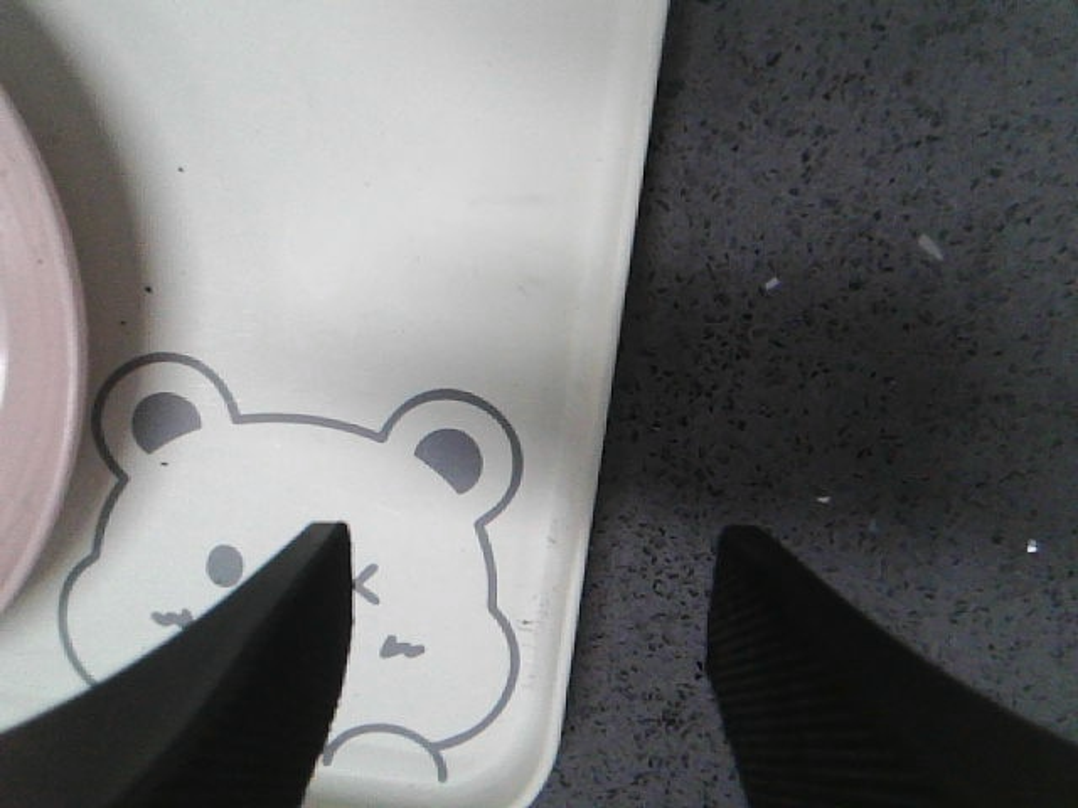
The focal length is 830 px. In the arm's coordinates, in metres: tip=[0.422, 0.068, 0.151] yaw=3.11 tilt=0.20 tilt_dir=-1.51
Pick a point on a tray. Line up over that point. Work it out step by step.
Tray: at (354, 214)
Where the gripper would land: (542, 452)
Error right in the picture ≈ -0.046 m
Error up in the picture ≈ 0.055 m
Picture right, in the arm's axes = (cos(yaw), sin(yaw)) = (cos(3.11), sin(3.11)) = (-1.000, 0.032)
Picture up, in the arm's axes = (-sin(yaw), cos(yaw)) = (-0.032, -1.000)
Move = error right × picture right + error up × picture up = -0.046 × (-1.000, 0.032) + 0.055 × (-0.032, -1.000) = (0.044, -0.056) m
Target = tip + move = (0.422, 0.068) + (0.044, -0.056) = (0.466, 0.012) m
Distance to move = √(0.044² + (-0.056)²) = 0.071 m
Lined up before the move (within 0.02 m)? 0.071 ≥ 0.02, so no
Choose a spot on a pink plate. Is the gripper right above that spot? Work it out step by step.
Pink plate: at (42, 362)
Where the gripper would land: (542, 452)
Error right in the picture ≈ -0.118 m
Error up in the picture ≈ 0.018 m
Picture right, in the arm's axes = (cos(yaw), sin(yaw)) = (cos(3.11), sin(3.11)) = (-1.000, 0.032)
Picture up, in the arm's axes = (-sin(yaw), cos(yaw)) = (-0.032, -1.000)
Move = error right × picture right + error up × picture up = -0.118 × (-1.000, 0.032) + 0.018 × (-0.032, -1.000) = (0.117, -0.022) m
Target = tip + move = (0.422, 0.068) + (0.117, -0.022) = (0.539, 0.046) m
Distance to move = √(0.117² + (-0.022)²) = 0.119 m
Lined up (within 0.02 m)? 0.119 ≥ 0.02, so no
